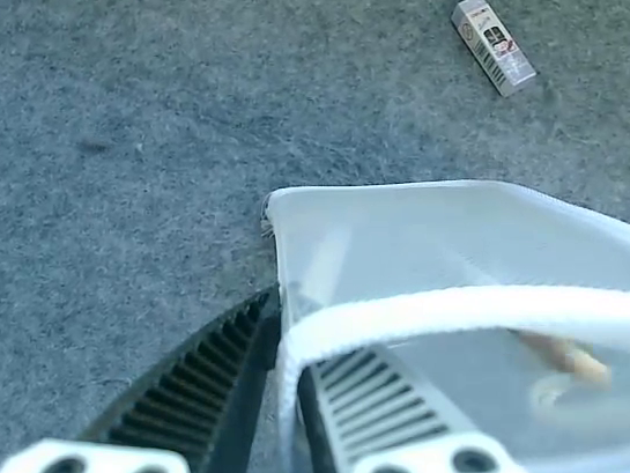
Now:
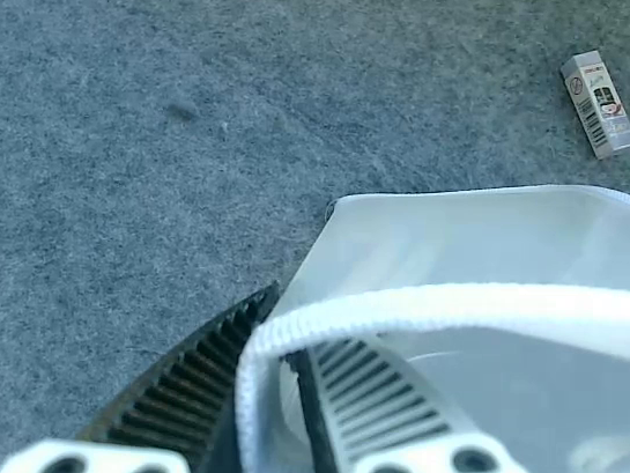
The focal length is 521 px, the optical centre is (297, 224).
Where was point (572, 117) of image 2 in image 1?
[472, 62]
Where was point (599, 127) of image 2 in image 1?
[496, 67]
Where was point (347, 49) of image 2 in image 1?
[242, 46]
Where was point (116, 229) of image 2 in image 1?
[55, 270]
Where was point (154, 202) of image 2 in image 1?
[86, 236]
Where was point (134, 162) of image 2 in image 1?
[60, 202]
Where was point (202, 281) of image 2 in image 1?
[149, 301]
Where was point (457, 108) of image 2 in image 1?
[359, 78]
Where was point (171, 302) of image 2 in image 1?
[123, 328]
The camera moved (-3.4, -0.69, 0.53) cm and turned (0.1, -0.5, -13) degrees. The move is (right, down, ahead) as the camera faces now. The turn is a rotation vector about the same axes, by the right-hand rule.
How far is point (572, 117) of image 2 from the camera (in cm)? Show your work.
In image 1: (472, 62)
Lens distortion: small
With the camera's turn undone = (472, 62) rotated by (-0.1, 0.5, 13) degrees = (509, 107)
Parallax in x = 509 − 572 = -63 px
Pixels from centre = 509 − 297 = 212 px
Depth = (focal length × move right − pixels from centre × move ahead) ÷ parallax = (521 × (-3.4) − 212 × 0.53) ÷ (-63) = (-1771.4 − 112.36) ÷ (-63) = -1883.76 ÷ (-63) = 29.9 cm
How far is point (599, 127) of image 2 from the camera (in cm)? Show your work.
In image 1: (496, 67)
Lens distortion: small
With the camera's turn undone = (496, 67) rotated by (-0.1, 0.5, 13) degrees = (531, 117)
Parallax in x = 531 − 599 = -68 px
Pixels from centre = 531 − 297 = 234 px
Depth = (focal length × move right − pixels from centre × move ahead) ÷ parallax = (521 × (-3.4) − 234 × 0.53) ÷ (-68) = (-1771.4 − 124.02) ÷ (-68) = -1895.42 ÷ (-68) = 27.9 cm
